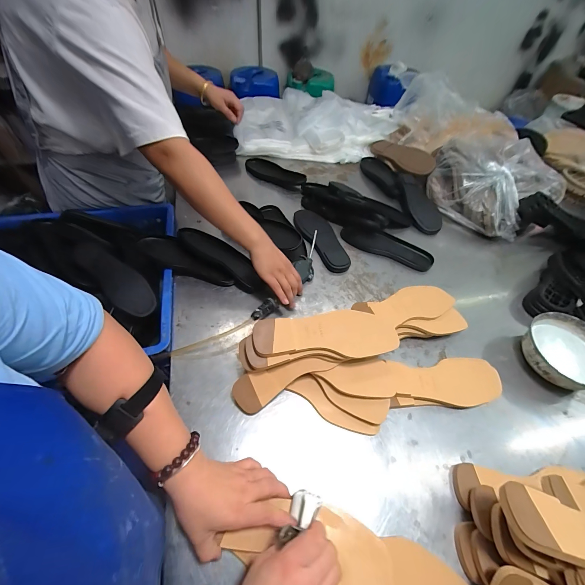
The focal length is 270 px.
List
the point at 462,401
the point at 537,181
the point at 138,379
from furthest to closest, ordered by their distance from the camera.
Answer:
1. the point at 537,181
2. the point at 462,401
3. the point at 138,379

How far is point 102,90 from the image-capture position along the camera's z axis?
1.497 ft

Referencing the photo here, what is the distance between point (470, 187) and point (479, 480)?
2.349ft

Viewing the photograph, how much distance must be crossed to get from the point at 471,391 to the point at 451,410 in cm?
5.1

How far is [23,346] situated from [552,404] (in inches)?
30.22

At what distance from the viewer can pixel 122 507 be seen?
0.693 feet

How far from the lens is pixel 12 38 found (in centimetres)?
47.4

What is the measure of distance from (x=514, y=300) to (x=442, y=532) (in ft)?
1.673

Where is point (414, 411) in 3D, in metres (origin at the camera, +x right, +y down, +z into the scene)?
(0.213, 0.208, 0.479)

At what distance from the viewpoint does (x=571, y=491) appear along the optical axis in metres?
0.349

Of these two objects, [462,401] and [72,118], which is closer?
[462,401]

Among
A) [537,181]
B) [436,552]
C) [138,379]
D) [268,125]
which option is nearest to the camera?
[138,379]

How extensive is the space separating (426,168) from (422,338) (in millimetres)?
752

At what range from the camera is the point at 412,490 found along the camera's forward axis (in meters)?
0.414

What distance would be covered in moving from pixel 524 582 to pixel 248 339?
0.448 m

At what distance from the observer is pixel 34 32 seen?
0.445 meters

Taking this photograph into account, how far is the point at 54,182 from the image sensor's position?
66.9cm

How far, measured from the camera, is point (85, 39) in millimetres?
432

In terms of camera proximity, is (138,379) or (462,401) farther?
(462,401)

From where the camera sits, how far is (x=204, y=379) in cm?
49.8

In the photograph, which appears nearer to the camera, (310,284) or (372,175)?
(310,284)

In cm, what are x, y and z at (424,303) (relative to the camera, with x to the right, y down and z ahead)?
(27.5, 2.4, 56.8)

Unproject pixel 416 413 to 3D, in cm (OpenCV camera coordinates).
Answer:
(21.5, 21.0, 47.7)
